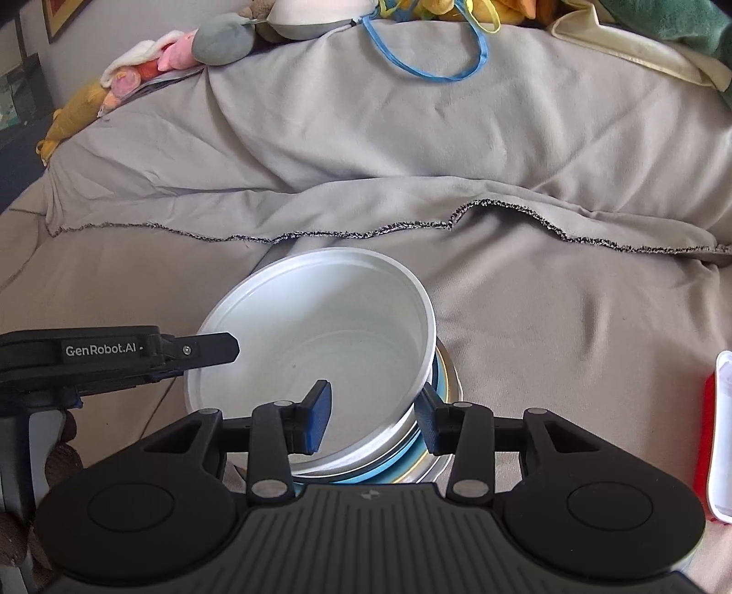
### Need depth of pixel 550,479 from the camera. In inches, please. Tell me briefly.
Somewhere near 2.1 in.

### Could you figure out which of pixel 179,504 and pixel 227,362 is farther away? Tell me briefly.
Pixel 227,362 is more distant.

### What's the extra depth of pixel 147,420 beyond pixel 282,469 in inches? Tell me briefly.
By about 10.1 in.

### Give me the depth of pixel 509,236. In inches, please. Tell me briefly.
I'd say 15.9 in.

